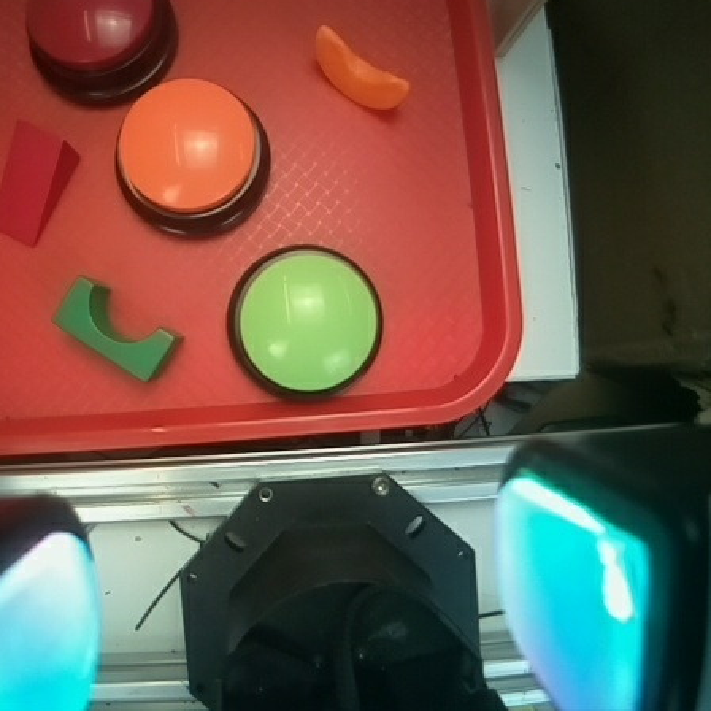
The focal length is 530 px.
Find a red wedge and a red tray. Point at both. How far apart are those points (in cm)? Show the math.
Red wedge: pixel (29, 184), depth ≈ 30.8 cm
Red tray: pixel (445, 349), depth ≈ 31.5 cm
Gap across the image ≈ 26.9 cm
Depth gap = 31.5 - 30.8 = 0.7 cm
Distance = sqrt(gap across the image^2 + depth gap^2) = sqrt(26.9^2 + 0.7^2) = 26.9 cm
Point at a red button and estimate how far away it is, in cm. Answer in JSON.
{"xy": [99, 18], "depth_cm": 28.2}
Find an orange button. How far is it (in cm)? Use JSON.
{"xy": [192, 156], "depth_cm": 28.0}
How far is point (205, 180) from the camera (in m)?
0.280
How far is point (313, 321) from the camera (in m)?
0.269
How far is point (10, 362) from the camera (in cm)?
31.1
